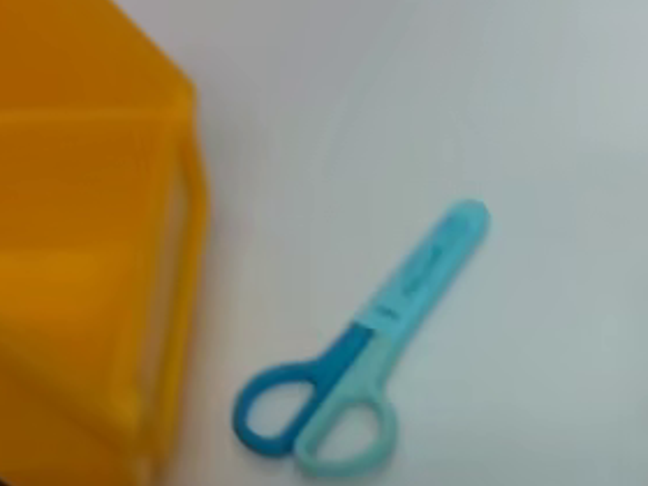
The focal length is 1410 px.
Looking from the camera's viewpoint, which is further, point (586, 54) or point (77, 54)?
point (586, 54)

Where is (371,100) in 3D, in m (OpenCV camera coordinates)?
(0.018, -0.054, 0.543)

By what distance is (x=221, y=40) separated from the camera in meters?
0.581

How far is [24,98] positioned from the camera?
1.498 feet

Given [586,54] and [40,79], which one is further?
[586,54]

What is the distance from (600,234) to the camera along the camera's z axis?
0.477 metres

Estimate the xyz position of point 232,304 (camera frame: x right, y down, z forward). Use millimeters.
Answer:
(-31, 21, 476)

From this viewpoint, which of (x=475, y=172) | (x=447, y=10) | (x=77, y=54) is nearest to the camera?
(x=77, y=54)

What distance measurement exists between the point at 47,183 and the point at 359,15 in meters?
0.167

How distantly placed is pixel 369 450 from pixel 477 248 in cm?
9.4

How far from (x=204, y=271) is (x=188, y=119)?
0.061 meters

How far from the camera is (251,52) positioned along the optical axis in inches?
22.57

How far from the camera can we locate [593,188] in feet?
1.617

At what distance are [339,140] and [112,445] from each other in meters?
0.194

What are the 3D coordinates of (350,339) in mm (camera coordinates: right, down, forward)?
(8, 30, 447)

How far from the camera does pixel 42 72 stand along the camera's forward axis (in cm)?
44.9

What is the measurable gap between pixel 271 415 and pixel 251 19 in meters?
0.209

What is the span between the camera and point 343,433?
1.408 ft

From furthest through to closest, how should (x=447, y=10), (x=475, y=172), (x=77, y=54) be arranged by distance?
(x=447, y=10) > (x=475, y=172) > (x=77, y=54)

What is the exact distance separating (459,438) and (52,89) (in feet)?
0.549

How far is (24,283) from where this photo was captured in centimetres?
48.9

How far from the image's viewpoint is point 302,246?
0.491 metres
